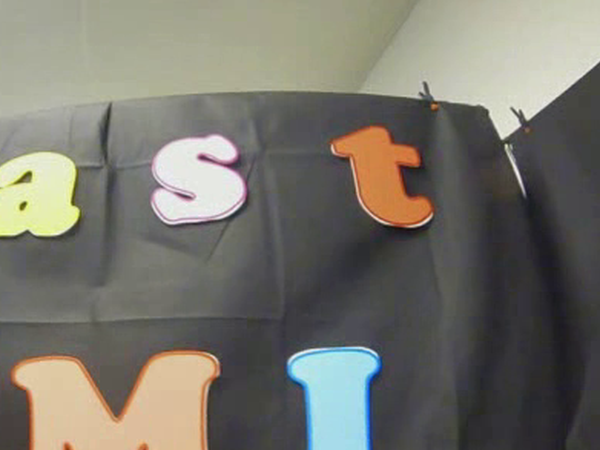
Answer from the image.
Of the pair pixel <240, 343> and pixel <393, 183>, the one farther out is pixel <393, 183>.
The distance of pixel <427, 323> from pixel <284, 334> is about two hundred fifty-seven millimetres.
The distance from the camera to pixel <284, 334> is eight hundred six millimetres.
